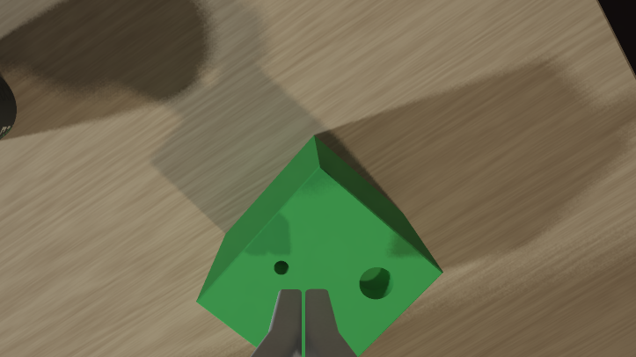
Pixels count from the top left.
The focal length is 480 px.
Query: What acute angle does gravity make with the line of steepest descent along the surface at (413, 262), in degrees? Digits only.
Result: 90
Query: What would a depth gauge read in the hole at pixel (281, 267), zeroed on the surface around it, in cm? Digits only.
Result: 1
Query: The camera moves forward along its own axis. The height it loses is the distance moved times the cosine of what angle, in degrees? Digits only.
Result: 14
